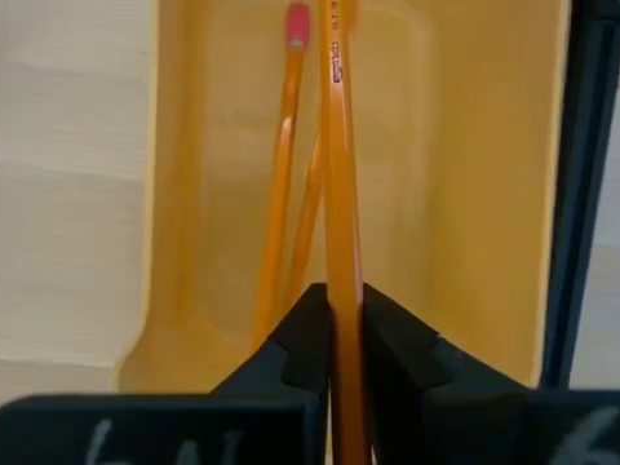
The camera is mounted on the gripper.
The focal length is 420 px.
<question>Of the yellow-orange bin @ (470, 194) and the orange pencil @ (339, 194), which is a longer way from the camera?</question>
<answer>The yellow-orange bin is deeper.</answer>
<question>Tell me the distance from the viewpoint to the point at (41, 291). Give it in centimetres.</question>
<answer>Around 19.9 cm.</answer>
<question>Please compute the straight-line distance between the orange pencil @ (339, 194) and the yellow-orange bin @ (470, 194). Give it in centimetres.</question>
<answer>Roughly 10.8 cm in a straight line.</answer>
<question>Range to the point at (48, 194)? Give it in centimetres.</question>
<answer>Estimated at 19.6 cm.</answer>
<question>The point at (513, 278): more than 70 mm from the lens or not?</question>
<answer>yes</answer>
